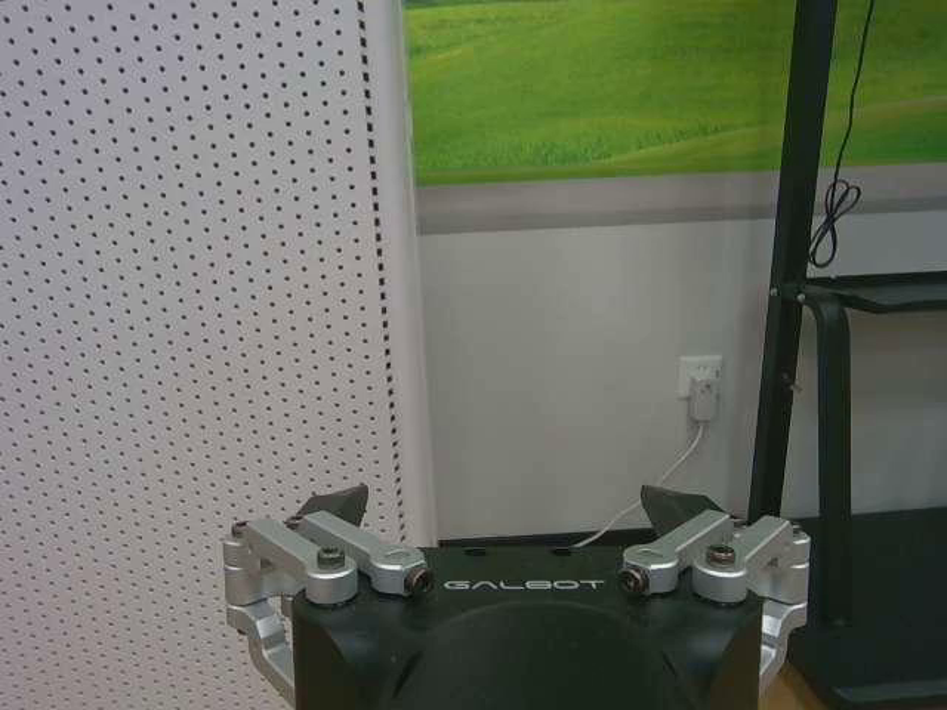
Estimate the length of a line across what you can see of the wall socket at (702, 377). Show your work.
True size: about 8.1 cm
Opposite edges: (678, 377), (721, 377)
Apparent size = 721 - 678 = 43 px
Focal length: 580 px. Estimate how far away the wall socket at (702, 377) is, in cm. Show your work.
Depth = focal length * true size / apparent size = 580 * 8.1 / 43 = 109.3 cm
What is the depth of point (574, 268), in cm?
107.0
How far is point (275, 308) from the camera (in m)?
0.55
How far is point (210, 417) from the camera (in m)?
0.58
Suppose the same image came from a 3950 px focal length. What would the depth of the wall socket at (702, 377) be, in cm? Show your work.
Depth = focal length * true size / apparent size = 3950 * 8.1 / 43 = 744.1 cm
